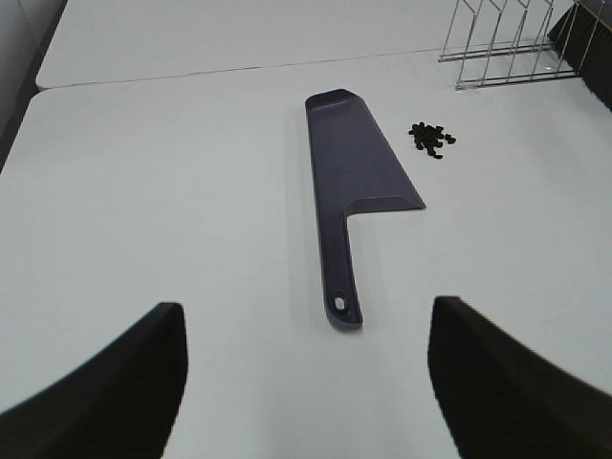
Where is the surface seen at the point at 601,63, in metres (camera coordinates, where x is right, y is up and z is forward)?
(0.351, 0.172, 0.564)

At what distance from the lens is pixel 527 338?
373 mm

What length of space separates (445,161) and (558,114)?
16.5 cm

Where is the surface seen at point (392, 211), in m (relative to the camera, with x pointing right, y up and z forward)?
(0.087, -0.003, 0.462)

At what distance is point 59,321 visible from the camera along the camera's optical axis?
0.390 metres

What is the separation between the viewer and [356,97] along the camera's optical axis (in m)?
0.569

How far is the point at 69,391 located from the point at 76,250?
0.400 meters

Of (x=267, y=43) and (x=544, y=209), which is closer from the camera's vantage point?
(x=544, y=209)

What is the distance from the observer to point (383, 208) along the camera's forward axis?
46.3 cm

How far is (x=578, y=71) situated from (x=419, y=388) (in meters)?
0.474

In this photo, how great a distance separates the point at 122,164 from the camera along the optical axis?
514mm

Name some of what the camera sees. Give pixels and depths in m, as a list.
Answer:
- beans (430, 139): 0.529 m

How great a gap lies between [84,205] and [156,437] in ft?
1.392

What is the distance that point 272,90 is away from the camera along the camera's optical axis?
59.9 centimetres

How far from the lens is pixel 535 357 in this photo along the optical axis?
0.089m

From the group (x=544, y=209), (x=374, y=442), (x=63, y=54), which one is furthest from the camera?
(x=63, y=54)

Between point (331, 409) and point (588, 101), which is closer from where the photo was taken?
point (331, 409)

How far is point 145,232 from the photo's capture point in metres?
0.450
